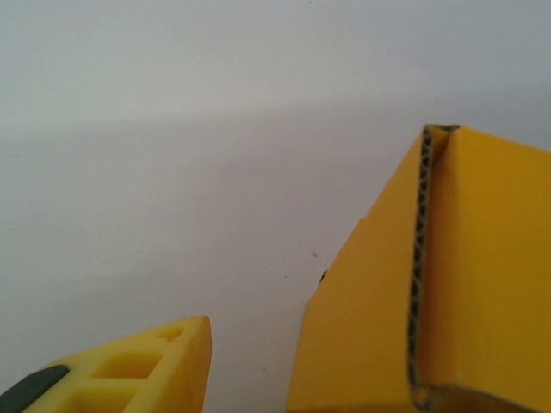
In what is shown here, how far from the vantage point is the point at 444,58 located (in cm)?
24.6

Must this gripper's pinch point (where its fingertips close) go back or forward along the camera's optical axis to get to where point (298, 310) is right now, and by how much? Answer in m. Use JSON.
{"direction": "forward", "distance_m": 0.043}

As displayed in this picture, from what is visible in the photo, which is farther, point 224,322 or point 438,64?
point 438,64

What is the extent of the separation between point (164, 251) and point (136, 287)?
18 mm

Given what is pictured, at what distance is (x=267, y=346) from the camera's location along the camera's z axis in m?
0.13

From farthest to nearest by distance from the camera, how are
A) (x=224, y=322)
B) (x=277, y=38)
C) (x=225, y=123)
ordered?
(x=277, y=38) > (x=225, y=123) > (x=224, y=322)

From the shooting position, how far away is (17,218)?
0.474ft

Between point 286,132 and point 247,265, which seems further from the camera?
point 286,132

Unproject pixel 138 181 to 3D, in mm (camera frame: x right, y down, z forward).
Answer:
(-64, -12, 161)

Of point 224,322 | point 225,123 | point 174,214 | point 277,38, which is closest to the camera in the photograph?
point 224,322

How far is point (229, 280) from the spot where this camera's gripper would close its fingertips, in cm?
5.1

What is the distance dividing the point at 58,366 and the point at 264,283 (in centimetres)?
8.5

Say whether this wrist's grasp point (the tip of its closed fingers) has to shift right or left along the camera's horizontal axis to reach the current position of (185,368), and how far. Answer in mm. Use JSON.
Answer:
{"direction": "left", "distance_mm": 20}

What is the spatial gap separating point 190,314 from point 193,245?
0.097 feet

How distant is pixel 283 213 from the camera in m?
0.16

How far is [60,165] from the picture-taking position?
16.2cm

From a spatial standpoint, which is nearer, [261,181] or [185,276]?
[185,276]

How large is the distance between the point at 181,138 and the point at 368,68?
5.43 inches

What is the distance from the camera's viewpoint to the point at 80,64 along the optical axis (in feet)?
0.66

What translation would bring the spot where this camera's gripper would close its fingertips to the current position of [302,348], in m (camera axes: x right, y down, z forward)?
(0.009, 0.015, 0.024)

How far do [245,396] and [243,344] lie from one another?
1.7 centimetres

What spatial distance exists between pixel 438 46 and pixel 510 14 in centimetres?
10.4

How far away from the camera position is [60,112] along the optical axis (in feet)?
0.59

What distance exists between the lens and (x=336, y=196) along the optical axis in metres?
0.17

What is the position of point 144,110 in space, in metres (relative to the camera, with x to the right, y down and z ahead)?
(-0.071, -0.053, 0.187)

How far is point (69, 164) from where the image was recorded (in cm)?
16.2

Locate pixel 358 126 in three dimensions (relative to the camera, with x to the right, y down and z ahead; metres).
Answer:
(0.050, -0.047, 0.197)
